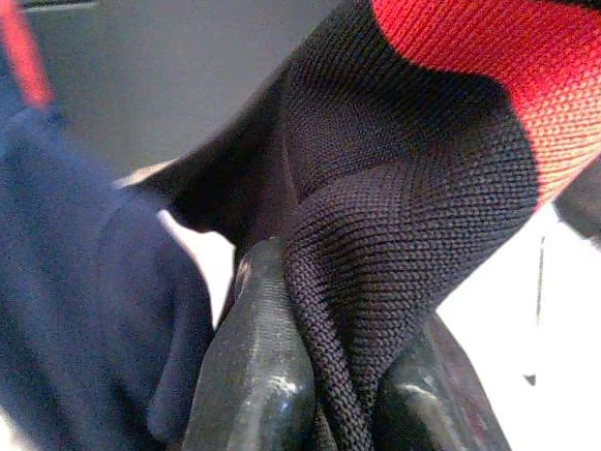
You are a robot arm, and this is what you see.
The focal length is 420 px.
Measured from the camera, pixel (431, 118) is 0.069 m away.
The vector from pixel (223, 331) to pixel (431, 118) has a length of 0.048 m.
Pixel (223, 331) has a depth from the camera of 0.064 m.
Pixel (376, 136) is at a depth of 0.078 m.
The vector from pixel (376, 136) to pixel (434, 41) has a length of 0.019 m.
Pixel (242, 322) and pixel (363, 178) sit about 0.029 m from each other.
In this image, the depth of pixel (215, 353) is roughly 0.061 m.
